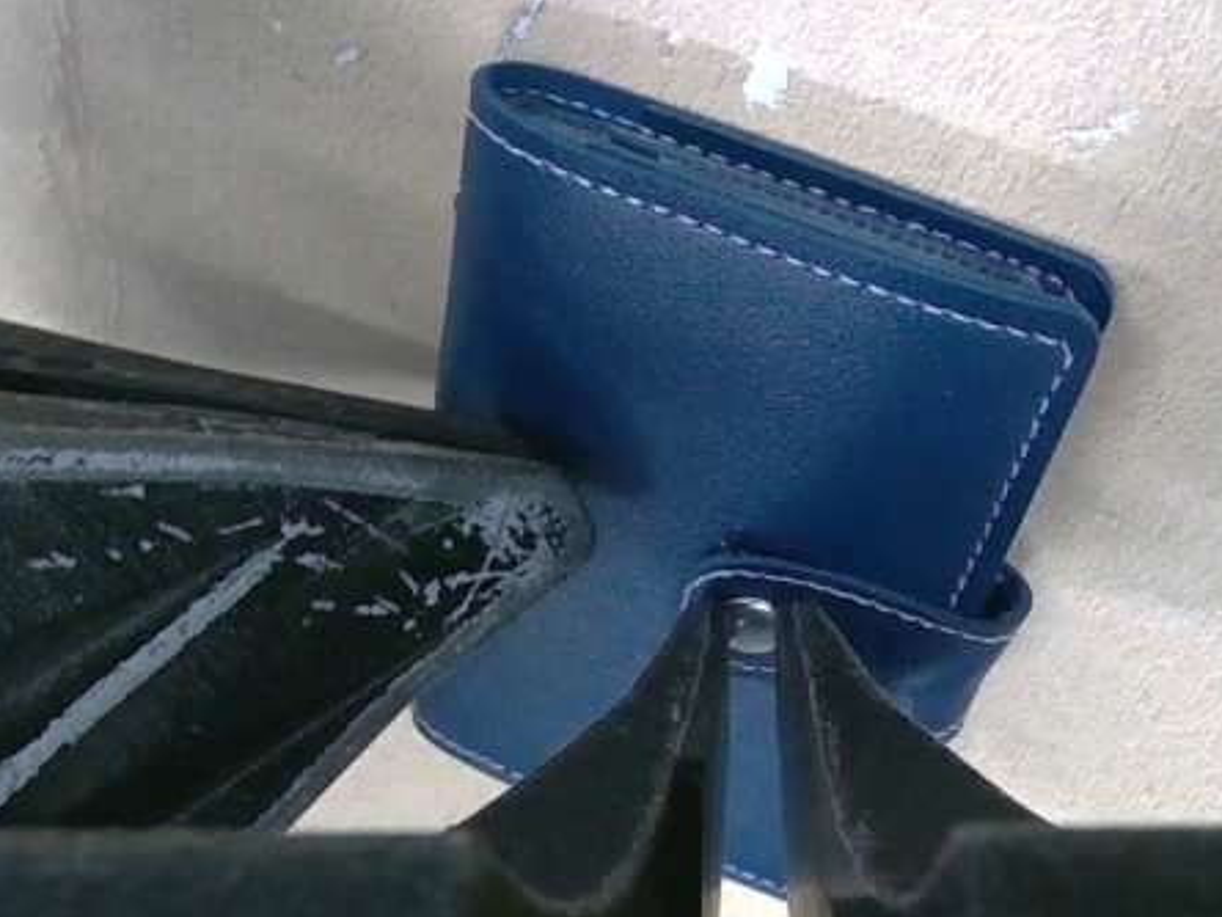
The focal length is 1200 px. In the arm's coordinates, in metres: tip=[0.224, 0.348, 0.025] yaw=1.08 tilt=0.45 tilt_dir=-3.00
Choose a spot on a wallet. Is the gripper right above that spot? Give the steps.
Wallet: at (763, 340)
Spot straight below the gripper: (794, 535)
Gap right in the image ≈ 0.000 m
Gap up in the image ≈ 0.036 m
Image right, in the arm's axes = (cos(yaw), sin(yaw)) = (cos(1.08), sin(1.08)) = (0.471, 0.882)
Image up, in the arm's axes = (-sin(yaw), cos(yaw)) = (-0.882, 0.471)
Move = gap right × image right + gap up × image up = 0.000 × (0.471, 0.882) + 0.036 × (-0.882, 0.471) = (-0.032, 0.017) m
Goal = tip + move = (0.224, 0.348) + (-0.032, 0.017) = (0.192, 0.365) m
Length of the move = √((-0.032)² + 0.017²) = 0.036 m
Lined up (within 0.02 m)? 0.036 ≥ 0.02, so no
